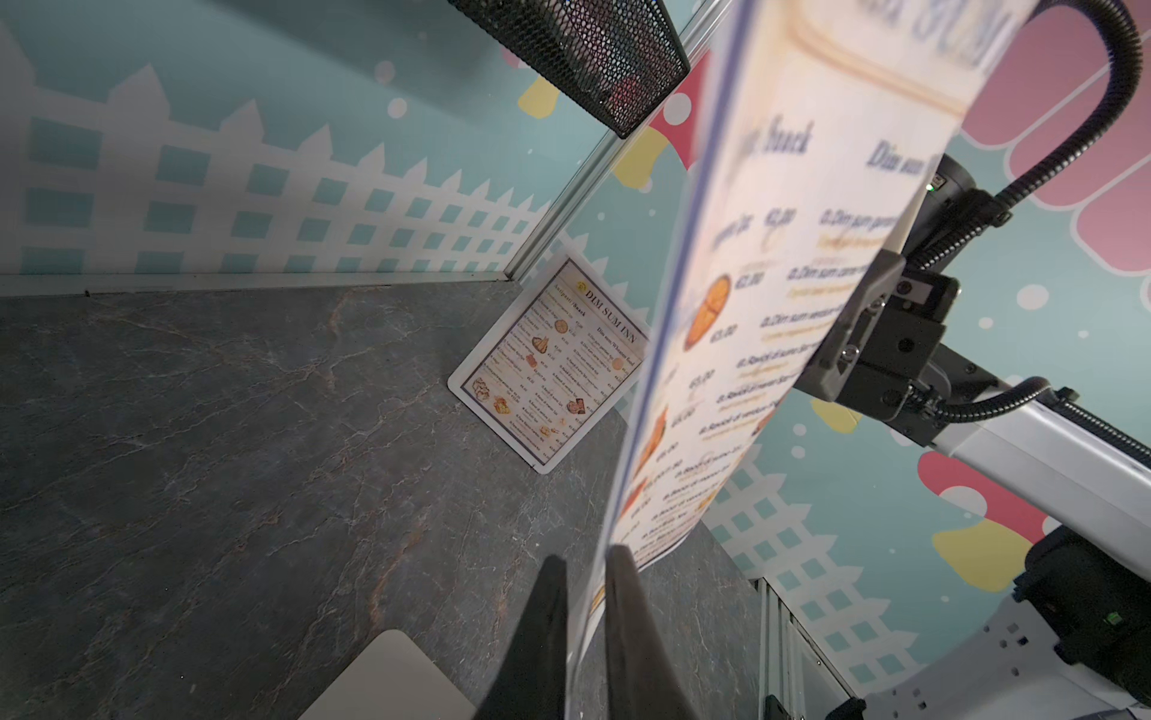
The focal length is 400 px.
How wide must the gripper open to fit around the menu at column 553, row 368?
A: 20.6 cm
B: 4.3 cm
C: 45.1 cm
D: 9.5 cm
A
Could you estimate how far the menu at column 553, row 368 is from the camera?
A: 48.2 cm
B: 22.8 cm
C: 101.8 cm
A
